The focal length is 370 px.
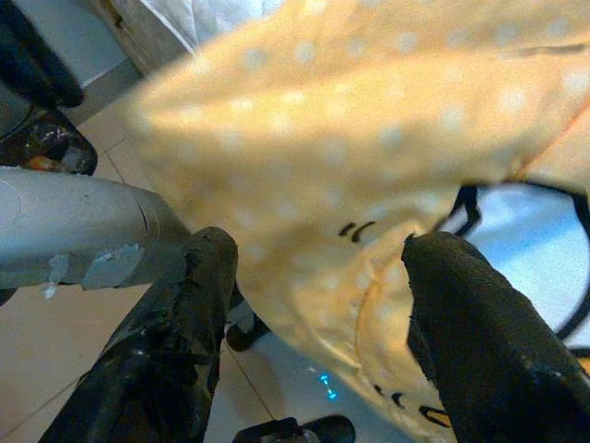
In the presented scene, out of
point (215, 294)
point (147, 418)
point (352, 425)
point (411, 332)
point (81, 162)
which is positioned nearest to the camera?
point (147, 418)

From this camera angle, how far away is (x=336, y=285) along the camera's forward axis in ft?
0.736

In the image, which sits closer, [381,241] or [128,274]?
[381,241]

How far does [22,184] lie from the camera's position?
245 millimetres

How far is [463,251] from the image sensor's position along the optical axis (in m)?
0.085

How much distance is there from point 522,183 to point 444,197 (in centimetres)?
4.0

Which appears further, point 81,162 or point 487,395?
point 81,162

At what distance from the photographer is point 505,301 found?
6.8 centimetres

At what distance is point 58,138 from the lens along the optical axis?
3.126ft

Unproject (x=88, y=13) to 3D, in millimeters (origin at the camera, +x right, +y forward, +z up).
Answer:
(-527, 945, 526)

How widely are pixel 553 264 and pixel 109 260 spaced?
29.5 centimetres

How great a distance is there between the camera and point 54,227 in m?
0.250

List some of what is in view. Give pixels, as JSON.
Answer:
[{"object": "yellow cloth", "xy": [369, 185]}]

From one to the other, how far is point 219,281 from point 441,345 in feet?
0.168

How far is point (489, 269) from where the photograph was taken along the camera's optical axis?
0.077 meters

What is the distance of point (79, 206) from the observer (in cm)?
27.0

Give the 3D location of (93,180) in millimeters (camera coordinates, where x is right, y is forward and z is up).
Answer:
(-162, 298, 32)

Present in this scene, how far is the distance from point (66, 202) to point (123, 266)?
69mm
